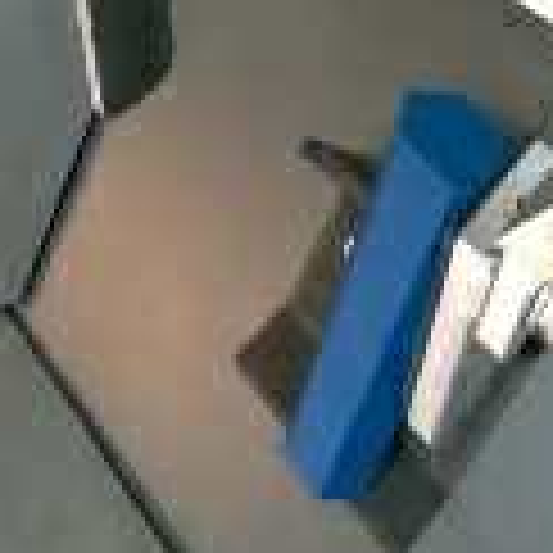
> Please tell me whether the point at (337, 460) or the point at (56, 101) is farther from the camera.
The point at (56, 101).
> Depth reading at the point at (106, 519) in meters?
About 0.456 m.
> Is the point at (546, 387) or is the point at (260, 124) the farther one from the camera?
The point at (260, 124).
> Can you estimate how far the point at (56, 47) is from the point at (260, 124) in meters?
About 0.142 m.
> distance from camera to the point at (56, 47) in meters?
About 0.456 m.
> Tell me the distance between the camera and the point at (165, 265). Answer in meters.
About 0.458 m.
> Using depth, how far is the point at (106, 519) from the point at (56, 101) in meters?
About 0.210 m.
